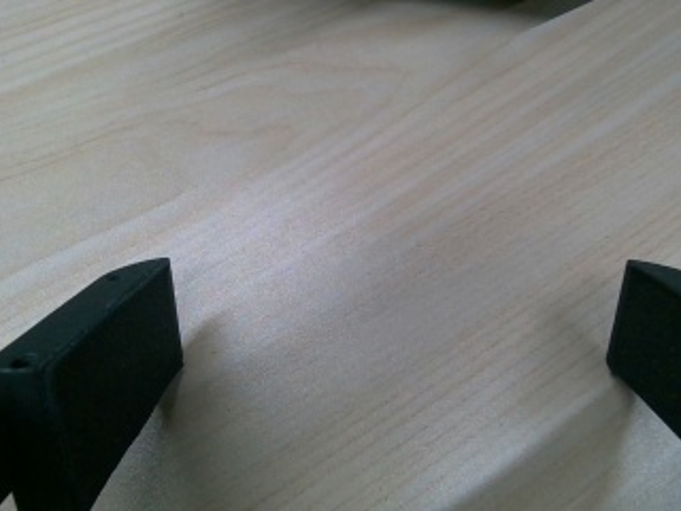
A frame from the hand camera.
The camera is separated from the spot at pixel 639,194 by 160mm.
From the viewpoint of this photo, the spot at pixel 11,207 is 158mm away.
The spot at pixel 384,145 lies at roughly 170mm from the camera.
